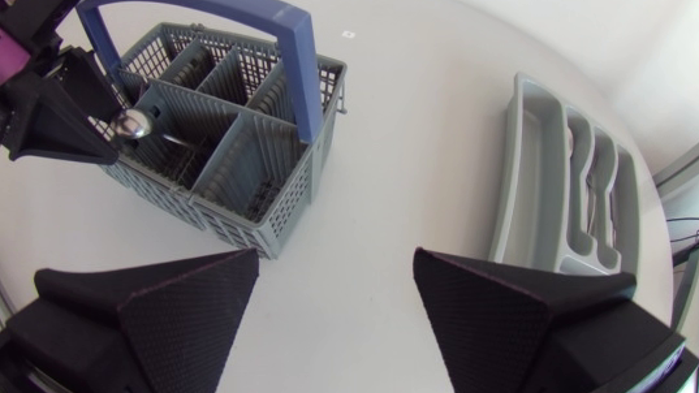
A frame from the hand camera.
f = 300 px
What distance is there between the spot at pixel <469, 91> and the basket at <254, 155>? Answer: Around 0.324 m
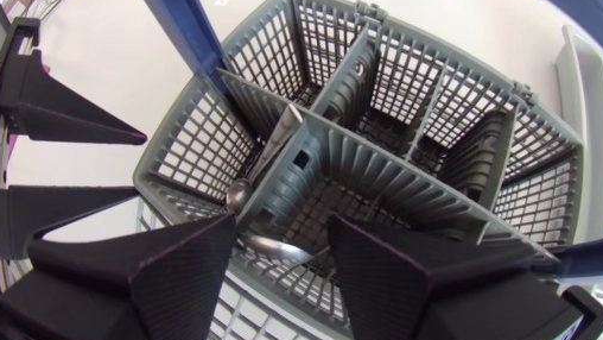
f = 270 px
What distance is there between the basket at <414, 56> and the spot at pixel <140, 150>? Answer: Around 0.278 m
